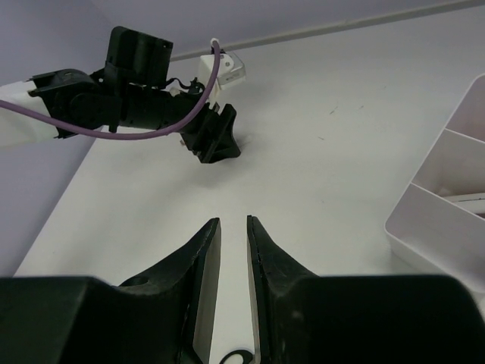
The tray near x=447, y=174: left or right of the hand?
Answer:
right
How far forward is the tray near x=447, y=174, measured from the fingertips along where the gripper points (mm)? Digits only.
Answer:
119
